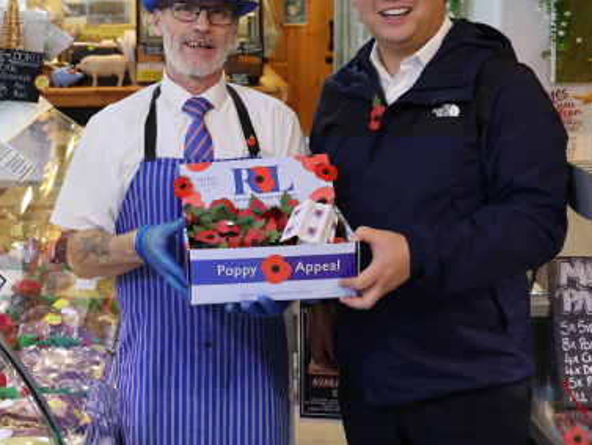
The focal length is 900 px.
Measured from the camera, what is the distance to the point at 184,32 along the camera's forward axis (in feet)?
6.55

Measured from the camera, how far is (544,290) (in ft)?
7.34

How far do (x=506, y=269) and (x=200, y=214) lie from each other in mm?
590

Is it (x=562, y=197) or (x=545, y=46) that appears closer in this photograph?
(x=562, y=197)

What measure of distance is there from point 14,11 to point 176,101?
5.76 ft

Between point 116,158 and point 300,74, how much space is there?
451 inches

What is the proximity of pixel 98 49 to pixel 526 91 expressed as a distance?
7486 mm

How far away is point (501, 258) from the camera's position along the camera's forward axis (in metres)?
1.70

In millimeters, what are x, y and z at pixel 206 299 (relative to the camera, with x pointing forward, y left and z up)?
(1545, 152, -130)

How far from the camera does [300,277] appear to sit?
5.05 ft

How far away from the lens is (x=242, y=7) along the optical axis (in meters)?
2.13

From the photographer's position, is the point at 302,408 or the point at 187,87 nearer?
the point at 187,87

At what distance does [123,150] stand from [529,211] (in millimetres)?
880

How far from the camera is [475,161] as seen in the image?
72.6 inches

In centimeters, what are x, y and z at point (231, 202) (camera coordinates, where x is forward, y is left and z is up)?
(169, 12, 4)

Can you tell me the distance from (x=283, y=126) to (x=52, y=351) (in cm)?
82

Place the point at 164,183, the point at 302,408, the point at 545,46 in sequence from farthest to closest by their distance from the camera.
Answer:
1. the point at 545,46
2. the point at 302,408
3. the point at 164,183

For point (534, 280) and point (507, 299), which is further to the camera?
point (534, 280)

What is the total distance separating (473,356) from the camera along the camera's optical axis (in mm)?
1888

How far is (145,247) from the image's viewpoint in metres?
1.77

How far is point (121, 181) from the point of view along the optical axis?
1.99m

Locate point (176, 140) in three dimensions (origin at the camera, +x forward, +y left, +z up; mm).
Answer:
(2010, 267, 184)

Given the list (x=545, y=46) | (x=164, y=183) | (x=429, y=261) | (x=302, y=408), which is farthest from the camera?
(x=545, y=46)
